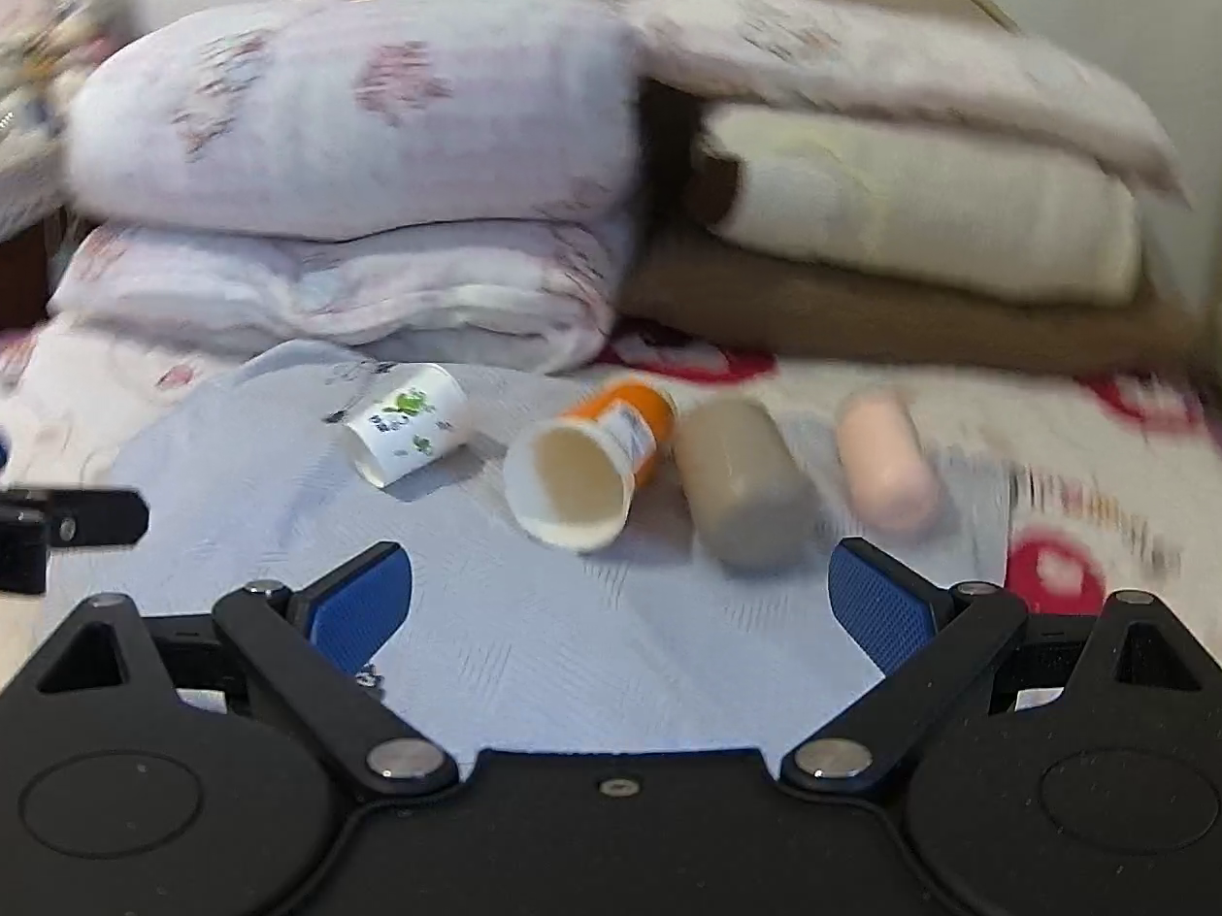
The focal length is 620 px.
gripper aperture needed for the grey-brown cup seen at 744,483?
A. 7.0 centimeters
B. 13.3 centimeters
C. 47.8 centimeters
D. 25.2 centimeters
A
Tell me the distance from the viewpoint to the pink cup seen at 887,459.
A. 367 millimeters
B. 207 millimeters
A
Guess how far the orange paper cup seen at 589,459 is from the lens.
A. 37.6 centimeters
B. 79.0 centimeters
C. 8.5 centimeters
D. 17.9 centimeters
A
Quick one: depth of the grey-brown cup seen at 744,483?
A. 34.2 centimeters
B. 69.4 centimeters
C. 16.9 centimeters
A
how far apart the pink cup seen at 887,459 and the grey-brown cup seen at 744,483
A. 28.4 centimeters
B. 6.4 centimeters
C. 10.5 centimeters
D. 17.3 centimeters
C
